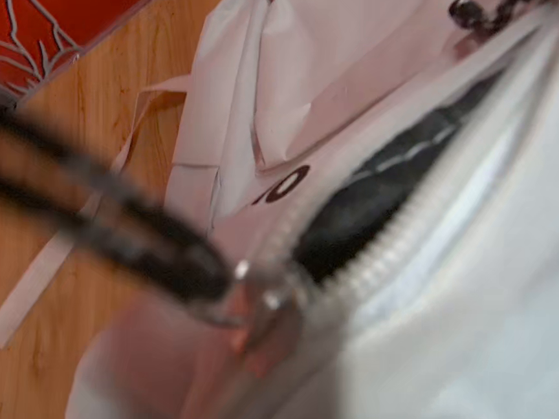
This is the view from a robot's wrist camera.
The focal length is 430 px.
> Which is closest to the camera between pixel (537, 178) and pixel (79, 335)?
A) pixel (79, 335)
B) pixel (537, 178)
B
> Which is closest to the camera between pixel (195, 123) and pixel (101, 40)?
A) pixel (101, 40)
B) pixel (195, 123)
B
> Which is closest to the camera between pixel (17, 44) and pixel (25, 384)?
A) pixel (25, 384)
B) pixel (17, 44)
A
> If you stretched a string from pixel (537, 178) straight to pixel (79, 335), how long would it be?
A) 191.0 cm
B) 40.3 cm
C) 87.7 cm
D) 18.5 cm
B
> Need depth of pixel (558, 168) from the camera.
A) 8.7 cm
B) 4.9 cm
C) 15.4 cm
A
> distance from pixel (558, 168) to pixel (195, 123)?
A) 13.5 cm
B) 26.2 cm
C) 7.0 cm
B
